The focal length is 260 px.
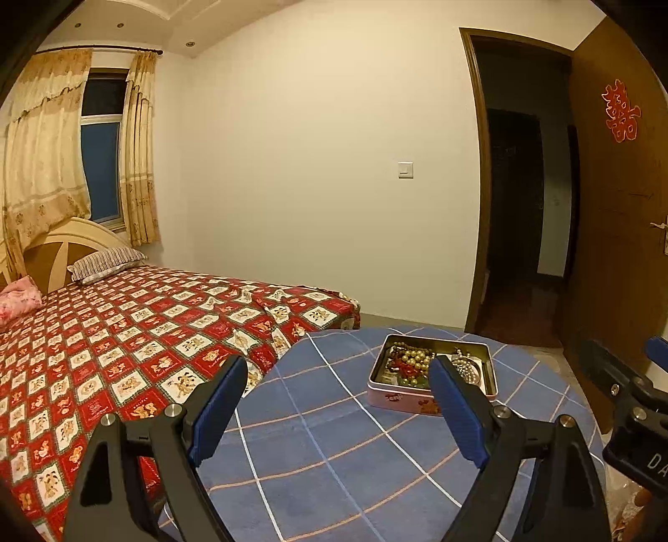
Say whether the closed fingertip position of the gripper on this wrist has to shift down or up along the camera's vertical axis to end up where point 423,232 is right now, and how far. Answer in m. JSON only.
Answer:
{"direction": "up", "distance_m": 0.356}

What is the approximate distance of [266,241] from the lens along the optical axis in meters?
1.855

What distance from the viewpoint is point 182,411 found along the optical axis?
68 mm

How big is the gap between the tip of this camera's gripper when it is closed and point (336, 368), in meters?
0.339

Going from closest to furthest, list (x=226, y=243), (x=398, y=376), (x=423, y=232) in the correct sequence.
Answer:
1. (x=398, y=376)
2. (x=423, y=232)
3. (x=226, y=243)

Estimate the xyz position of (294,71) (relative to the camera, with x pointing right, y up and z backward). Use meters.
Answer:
(-0.300, 1.525, -1.311)

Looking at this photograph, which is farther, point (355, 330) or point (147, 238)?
point (147, 238)

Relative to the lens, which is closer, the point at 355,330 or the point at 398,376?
the point at 398,376

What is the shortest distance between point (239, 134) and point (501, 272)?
3.065 metres

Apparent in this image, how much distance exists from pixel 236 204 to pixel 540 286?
3.418 metres

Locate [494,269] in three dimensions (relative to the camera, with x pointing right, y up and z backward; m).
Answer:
(1.886, 0.214, -2.650)

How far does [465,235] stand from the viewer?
1.327 meters

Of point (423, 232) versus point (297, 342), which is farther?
point (423, 232)

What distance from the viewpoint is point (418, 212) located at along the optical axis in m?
1.393

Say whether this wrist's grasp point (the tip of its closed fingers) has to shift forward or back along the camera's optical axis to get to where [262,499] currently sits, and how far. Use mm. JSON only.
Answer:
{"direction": "forward", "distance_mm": 75}

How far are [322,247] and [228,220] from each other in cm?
86.0

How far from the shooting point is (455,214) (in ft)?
4.300

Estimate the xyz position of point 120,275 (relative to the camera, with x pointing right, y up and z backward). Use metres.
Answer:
(-1.384, 0.078, -1.216)

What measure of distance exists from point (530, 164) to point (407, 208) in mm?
2145

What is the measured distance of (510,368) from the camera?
39.0 cm

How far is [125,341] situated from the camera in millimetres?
523

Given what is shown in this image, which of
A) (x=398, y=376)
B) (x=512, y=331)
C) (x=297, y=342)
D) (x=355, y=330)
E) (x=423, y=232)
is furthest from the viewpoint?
(x=512, y=331)

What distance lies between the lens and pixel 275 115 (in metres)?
1.489

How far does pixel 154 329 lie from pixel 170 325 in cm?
5.6

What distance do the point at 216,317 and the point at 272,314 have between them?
0.172 meters

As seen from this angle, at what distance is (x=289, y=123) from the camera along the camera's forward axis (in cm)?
147.8

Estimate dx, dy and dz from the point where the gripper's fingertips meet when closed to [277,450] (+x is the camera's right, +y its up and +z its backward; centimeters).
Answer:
(-7.7, -17.8, -14.9)
